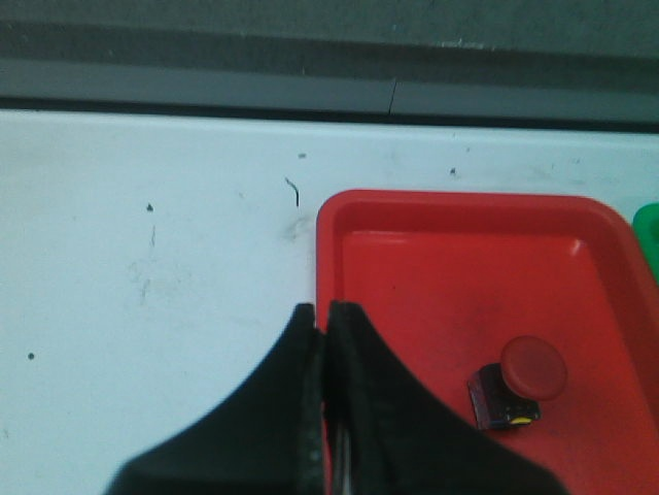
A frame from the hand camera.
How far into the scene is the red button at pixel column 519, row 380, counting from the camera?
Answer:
286 millimeters
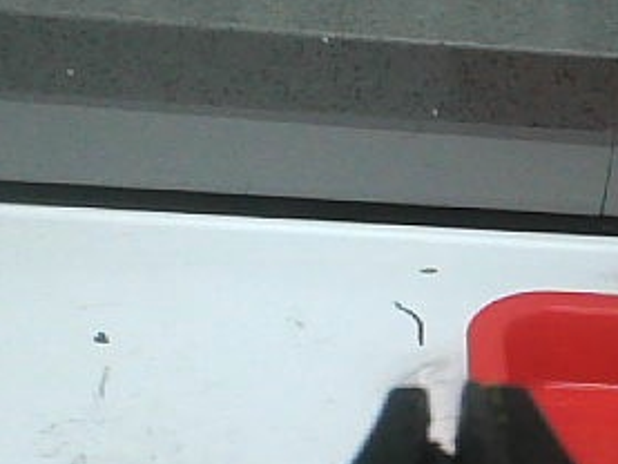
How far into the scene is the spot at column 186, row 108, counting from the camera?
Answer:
534 millimeters
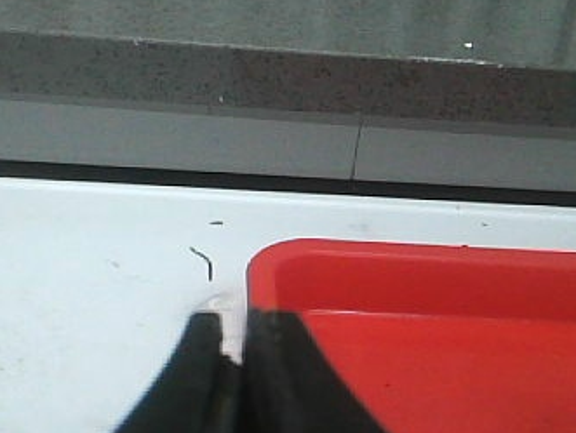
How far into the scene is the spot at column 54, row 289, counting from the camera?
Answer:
430 millimeters
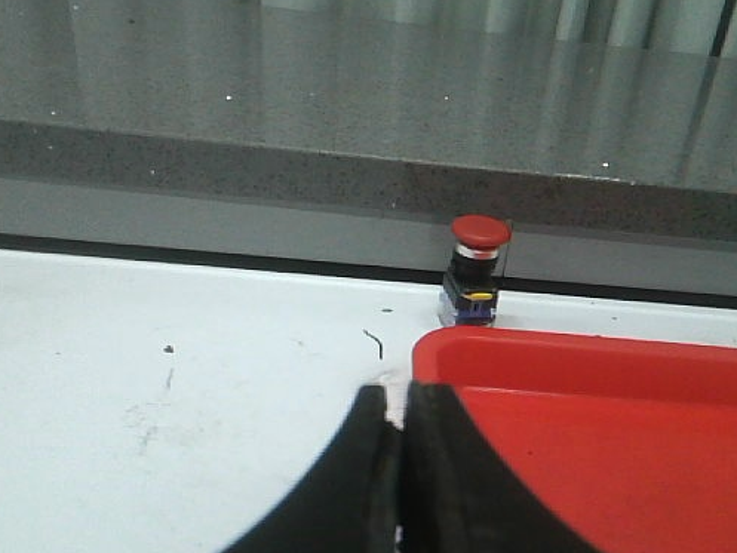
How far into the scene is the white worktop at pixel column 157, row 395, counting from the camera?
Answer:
406 millimeters
